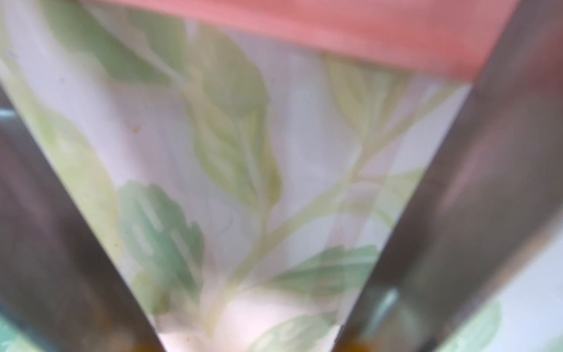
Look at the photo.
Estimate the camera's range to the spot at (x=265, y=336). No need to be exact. I'd estimate 4 in.
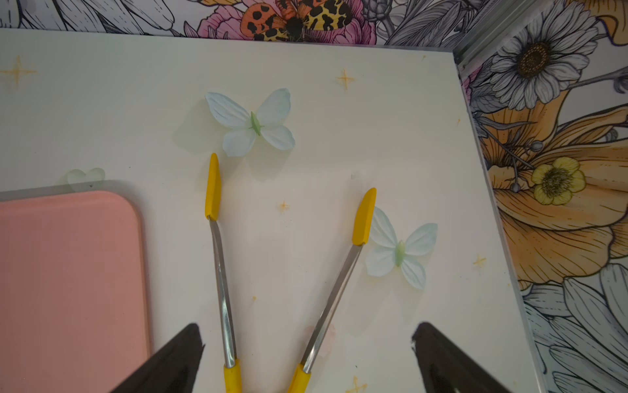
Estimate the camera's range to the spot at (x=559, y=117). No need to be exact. I'd estimate 12 in.
